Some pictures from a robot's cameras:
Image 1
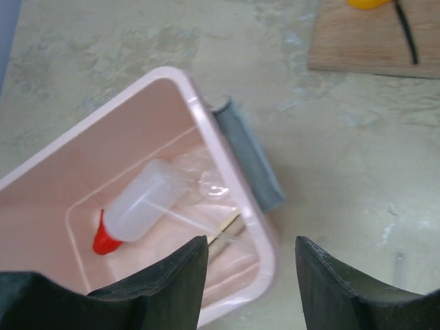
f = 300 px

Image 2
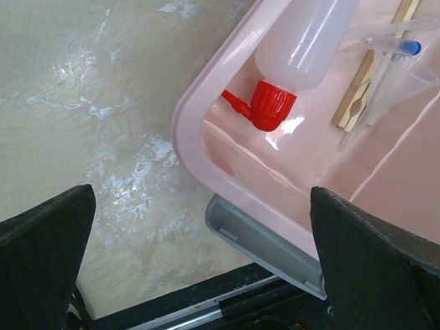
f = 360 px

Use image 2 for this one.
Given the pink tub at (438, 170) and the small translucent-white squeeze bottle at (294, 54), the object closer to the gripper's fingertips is the small translucent-white squeeze bottle.
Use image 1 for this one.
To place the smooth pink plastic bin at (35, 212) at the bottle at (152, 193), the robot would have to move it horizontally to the right in the image.
